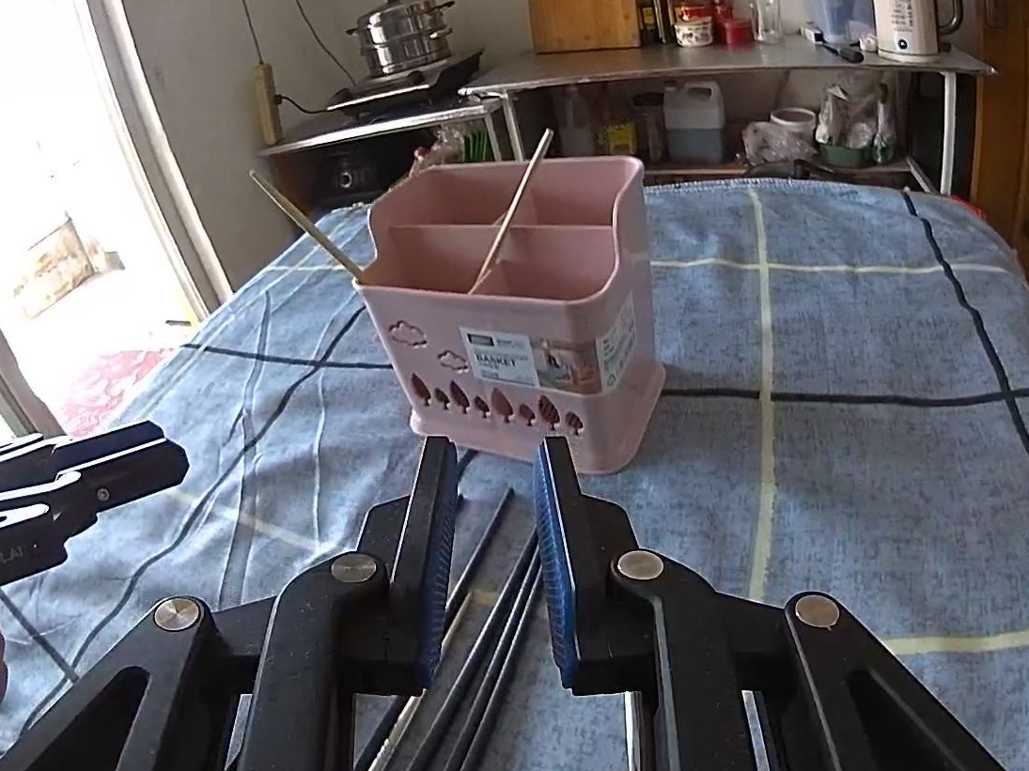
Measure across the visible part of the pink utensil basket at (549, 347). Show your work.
Actual size ≈ 17.0 cm
Edges: (501, 164), (521, 458)
Size in the image = sqrt((521 - 501)^2 + (458 - 164)^2) = 295 px
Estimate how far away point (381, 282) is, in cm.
32.9
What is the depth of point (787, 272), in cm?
40.5
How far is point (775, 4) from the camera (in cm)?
117.6
